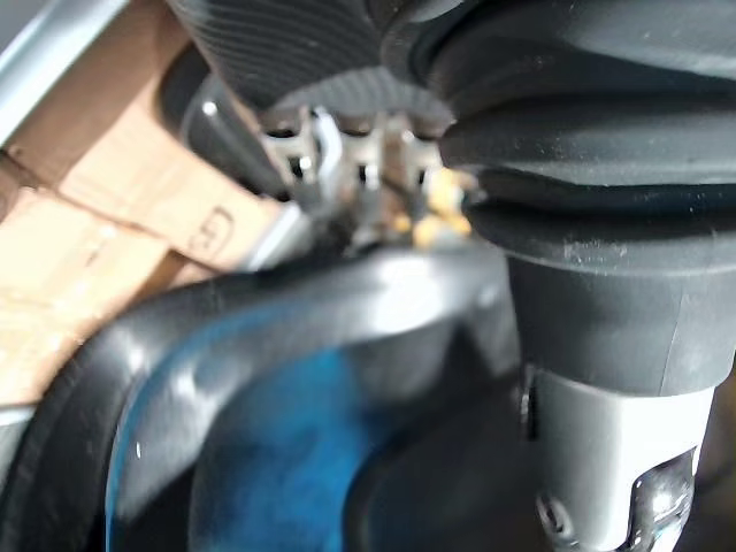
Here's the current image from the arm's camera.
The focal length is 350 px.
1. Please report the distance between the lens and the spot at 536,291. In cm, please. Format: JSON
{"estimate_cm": 6.3}
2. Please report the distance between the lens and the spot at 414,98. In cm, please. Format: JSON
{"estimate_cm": 9.3}
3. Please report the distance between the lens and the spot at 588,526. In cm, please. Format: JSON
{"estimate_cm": 6.5}
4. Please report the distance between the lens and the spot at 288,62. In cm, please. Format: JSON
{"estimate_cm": 7.9}
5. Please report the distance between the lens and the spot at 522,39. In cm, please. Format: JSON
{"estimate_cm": 4.9}
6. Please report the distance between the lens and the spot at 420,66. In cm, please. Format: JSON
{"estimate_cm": 6.5}
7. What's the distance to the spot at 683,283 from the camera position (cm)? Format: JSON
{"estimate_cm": 5.1}
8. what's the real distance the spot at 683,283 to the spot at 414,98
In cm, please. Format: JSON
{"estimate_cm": 7.3}
